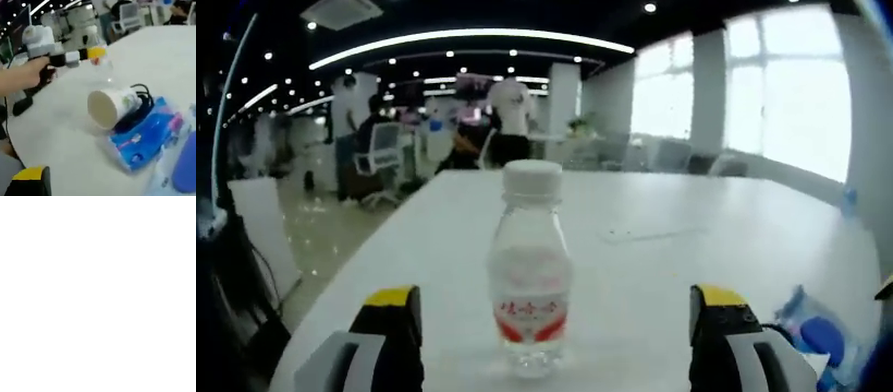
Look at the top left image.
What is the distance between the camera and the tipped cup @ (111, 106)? approximately 25.5 cm
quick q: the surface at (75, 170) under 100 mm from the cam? no
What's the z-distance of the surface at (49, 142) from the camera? approximately 34.1 cm
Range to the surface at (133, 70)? approximately 48.9 cm
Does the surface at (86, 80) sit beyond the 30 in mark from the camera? no
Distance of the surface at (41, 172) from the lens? approximately 9.3 cm
